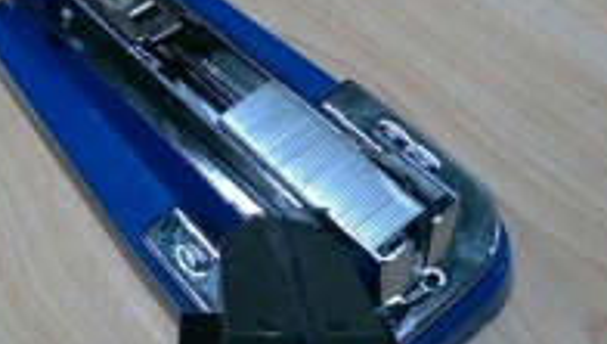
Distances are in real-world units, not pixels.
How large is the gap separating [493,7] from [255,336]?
4.86 inches

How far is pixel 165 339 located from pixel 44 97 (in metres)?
0.063

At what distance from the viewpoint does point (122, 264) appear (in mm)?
137

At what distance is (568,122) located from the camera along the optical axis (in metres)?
0.152

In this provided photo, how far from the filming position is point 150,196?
0.432 feet

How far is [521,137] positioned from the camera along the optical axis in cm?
15.0

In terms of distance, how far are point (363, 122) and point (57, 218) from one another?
0.228ft

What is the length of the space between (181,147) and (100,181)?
0.078 ft

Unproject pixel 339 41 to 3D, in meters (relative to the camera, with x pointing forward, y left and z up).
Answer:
(0.168, -0.008, 0.031)

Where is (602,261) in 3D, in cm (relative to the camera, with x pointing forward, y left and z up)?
(13.4, -5.6, -1.7)

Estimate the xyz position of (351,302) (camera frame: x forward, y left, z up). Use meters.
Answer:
(0.081, -0.006, -0.016)

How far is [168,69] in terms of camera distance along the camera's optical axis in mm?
125

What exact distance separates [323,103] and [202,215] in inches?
1.30

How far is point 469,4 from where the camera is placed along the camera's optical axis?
0.566 ft

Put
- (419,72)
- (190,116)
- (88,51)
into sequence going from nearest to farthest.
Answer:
(190,116)
(88,51)
(419,72)

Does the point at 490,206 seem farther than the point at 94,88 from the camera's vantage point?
No

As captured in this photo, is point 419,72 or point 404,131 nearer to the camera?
point 404,131

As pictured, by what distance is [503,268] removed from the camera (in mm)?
123

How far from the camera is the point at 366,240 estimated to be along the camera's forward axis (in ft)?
0.283

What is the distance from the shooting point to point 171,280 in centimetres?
12.0

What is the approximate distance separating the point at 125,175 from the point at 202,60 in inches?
1.16

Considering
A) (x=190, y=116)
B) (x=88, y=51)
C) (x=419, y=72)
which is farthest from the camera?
(x=419, y=72)

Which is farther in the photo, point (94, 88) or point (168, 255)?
point (94, 88)
